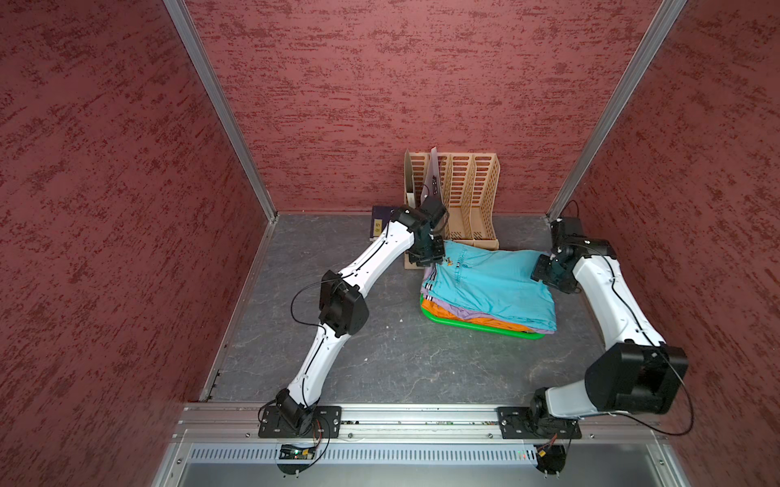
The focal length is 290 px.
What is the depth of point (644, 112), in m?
0.81
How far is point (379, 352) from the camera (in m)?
0.88
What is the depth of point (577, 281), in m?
0.58
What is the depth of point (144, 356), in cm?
64.9
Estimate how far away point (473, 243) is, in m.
1.02
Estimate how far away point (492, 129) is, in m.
0.97
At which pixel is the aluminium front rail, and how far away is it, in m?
(621, 445), 0.785 m
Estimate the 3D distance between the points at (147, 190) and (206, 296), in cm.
34.7
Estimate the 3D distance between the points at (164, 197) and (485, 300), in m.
0.86
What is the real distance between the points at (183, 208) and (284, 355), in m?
0.49
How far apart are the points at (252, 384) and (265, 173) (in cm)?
72.2
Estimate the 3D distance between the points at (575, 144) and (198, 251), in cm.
124.5
